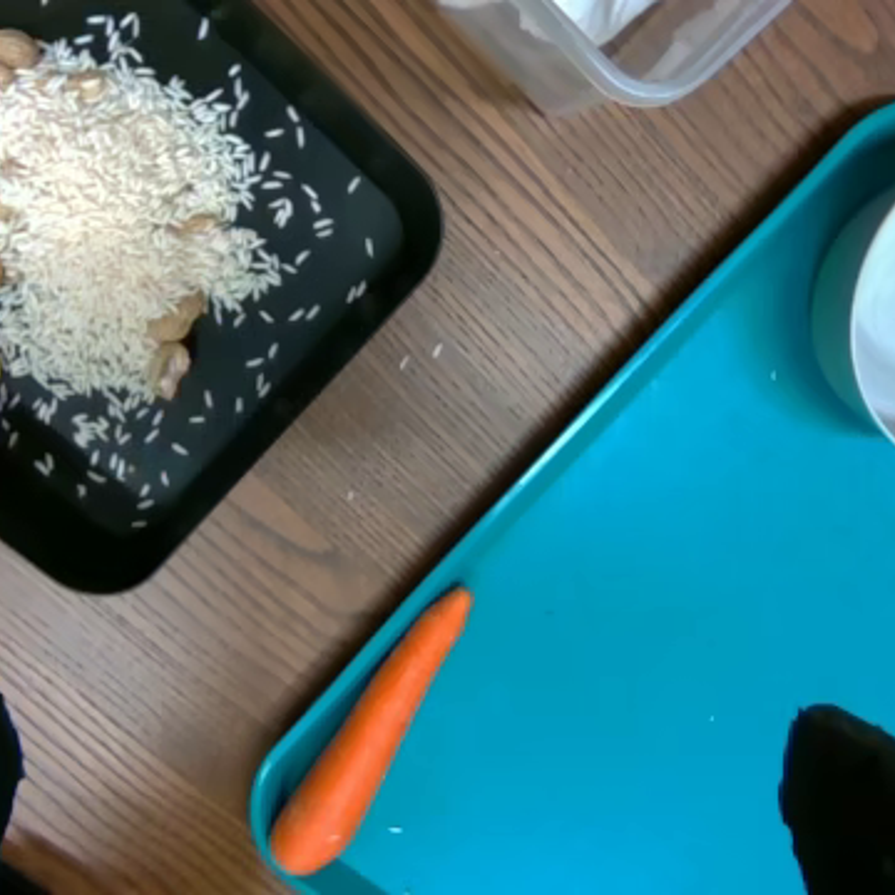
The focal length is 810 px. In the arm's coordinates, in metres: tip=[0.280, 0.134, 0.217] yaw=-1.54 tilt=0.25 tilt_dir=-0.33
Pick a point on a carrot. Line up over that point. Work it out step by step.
Carrot: at (331, 799)
Spot straight below the gripper: (347, 409)
Gap right in the picture ~ -0.008 m
Gap up in the picture ~ -0.153 m
Picture right, in the arm's axes = (cos(yaw), sin(yaw)) = (cos(-1.54), sin(-1.54)) = (0.031, -1.000)
Picture up, in the arm's axes = (-sin(yaw), cos(yaw)) = (1.000, 0.031)
Move = gap right * picture right + gap up * picture up = -0.008 * (0.031, -1.000) + (-0.153) * (1.000, 0.031) = (-0.153, 0.003) m
New position = tip + move = (0.280, 0.134) + (-0.153, 0.003) = (0.127, 0.137) m
Distance to move = sqrt((-0.153)**2 + 0.003**2) = 0.153 m
Already lined up (within 0.02 m)? 0.153 >= 0.02, so no
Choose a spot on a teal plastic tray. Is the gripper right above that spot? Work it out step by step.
Teal plastic tray: at (724, 568)
Spot straight below the gripper: (347, 409)
Gap right in the picture ~ 0.158 m
Gap up in the picture ~ -0.068 m
Picture right, in the arm's axes = (cos(yaw), sin(yaw)) = (cos(-1.54), sin(-1.54)) = (0.031, -1.000)
Picture up, in the arm's axes = (-sin(yaw), cos(yaw)) = (1.000, 0.031)
Move = gap right * picture right + gap up * picture up = 0.158 * (0.031, -1.000) + (-0.068) * (1.000, 0.031) = (-0.063, -0.160) m
New position = tip + move = (0.280, 0.134) + (-0.063, -0.160) = (0.217, -0.026) m
Distance to move = sqrt((-0.063)**2 + (-0.160)**2) = 0.172 m
Lined up (within 0.02 m)? 0.172 >= 0.02, so no
